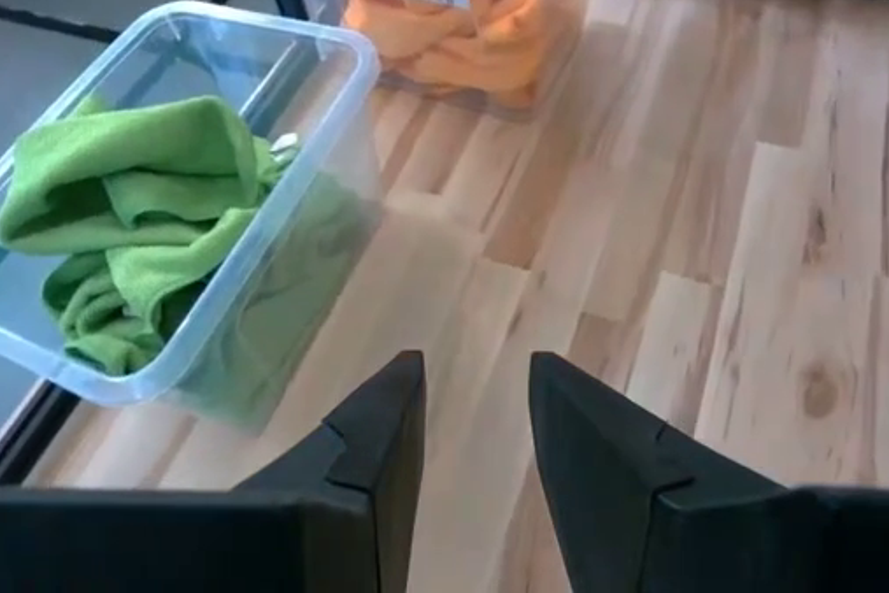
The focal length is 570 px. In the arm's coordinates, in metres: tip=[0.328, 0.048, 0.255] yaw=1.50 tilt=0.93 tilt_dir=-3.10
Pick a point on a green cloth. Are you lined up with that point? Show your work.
Green cloth: pixel (141, 181)
Where the gripper would land, going straight down: (517, 557)
Offset right in the image ≈ -0.193 m
Offset up in the image ≈ 0.178 m
Image right, in the arm's axes = (cos(yaw), sin(yaw)) = (cos(1.50), sin(1.50)) = (0.071, 0.997)
Image up, in the arm's axes = (-sin(yaw), cos(yaw)) = (-0.997, 0.071)
Move = offset right × image right + offset up × image up = -0.193 × (0.071, 0.997) + 0.178 × (-0.997, 0.071) = (-0.191, -0.180) m
New position = tip + move = (0.328, 0.048) + (-0.191, -0.180) = (0.137, -0.132) m
Distance to move = √((-0.191)² + (-0.180)²) = 0.262 m
Lined up (within 0.02 m)? 0.262 ≥ 0.02, so no
